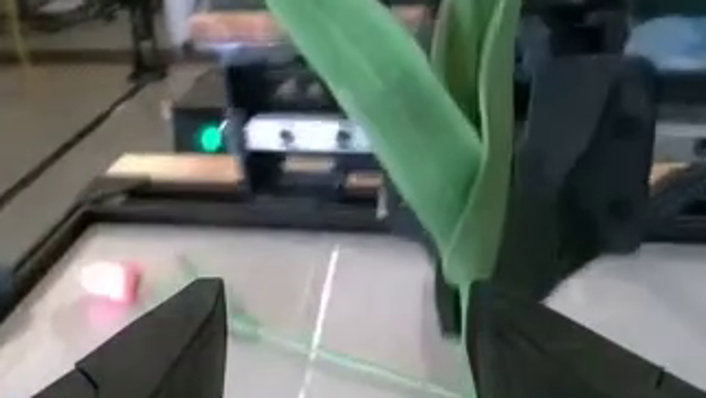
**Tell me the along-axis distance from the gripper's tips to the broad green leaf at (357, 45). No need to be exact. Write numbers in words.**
twenty-two millimetres

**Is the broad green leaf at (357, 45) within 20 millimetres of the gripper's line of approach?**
no

